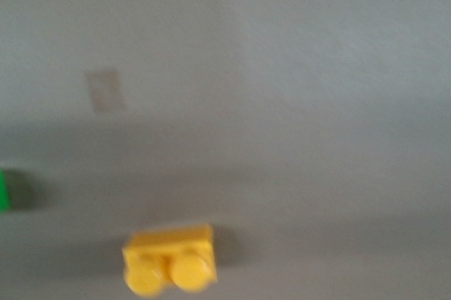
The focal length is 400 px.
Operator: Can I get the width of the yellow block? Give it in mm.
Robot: 63 millimeters
